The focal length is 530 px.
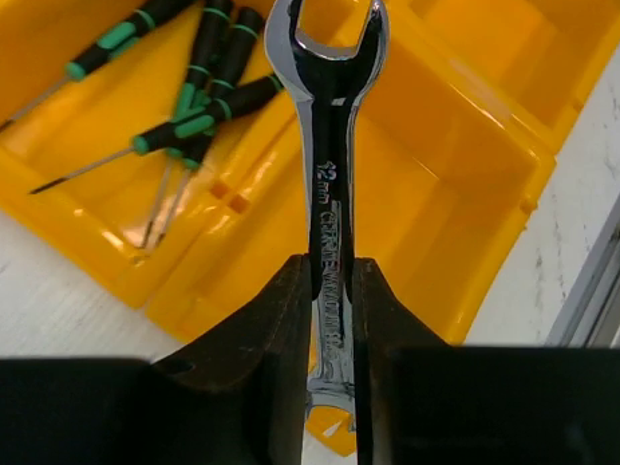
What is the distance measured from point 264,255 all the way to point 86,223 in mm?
93

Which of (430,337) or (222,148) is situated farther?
(222,148)

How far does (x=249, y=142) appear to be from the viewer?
0.716 ft

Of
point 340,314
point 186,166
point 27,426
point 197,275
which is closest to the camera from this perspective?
point 27,426

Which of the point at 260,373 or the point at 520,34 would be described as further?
the point at 520,34

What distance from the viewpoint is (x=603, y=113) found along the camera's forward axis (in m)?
0.37

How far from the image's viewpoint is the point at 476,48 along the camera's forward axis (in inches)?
13.74

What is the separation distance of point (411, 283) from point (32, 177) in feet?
0.65

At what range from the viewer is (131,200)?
27.4cm

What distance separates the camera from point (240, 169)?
0.21 m

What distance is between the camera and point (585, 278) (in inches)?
13.58

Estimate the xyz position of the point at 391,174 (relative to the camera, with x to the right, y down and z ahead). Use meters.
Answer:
(0.050, -0.035, 0.315)

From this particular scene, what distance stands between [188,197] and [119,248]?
0.06 m

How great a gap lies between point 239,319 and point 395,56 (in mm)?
195

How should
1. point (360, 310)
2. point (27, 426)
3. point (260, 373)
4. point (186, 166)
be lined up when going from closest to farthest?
1. point (27, 426)
2. point (260, 373)
3. point (360, 310)
4. point (186, 166)

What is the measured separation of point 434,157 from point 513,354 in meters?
0.28

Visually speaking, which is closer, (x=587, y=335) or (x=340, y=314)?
(x=340, y=314)

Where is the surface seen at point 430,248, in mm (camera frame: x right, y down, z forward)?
(73, 10, 311)

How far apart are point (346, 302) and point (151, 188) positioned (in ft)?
0.56

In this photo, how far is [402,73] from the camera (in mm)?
263

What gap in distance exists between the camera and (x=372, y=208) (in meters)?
0.31

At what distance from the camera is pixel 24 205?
22.8 cm

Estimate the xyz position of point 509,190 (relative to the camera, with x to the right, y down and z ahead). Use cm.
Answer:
(10.4, -2.2, 26.6)
